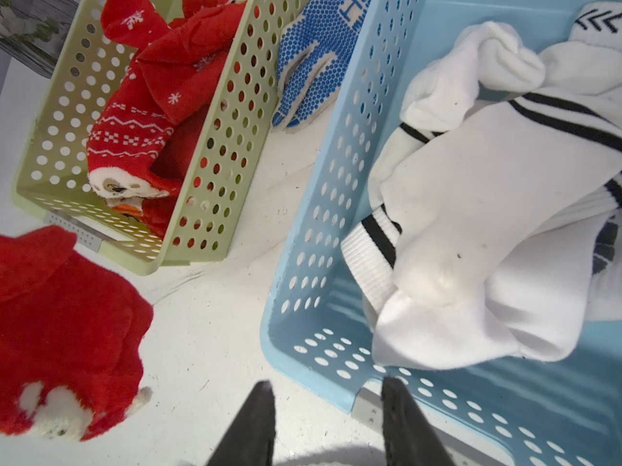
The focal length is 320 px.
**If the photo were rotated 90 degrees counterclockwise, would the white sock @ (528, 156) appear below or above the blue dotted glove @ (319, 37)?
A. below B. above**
B

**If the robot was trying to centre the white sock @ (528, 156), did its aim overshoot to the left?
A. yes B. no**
A

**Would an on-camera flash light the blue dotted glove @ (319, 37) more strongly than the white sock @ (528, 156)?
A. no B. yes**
A

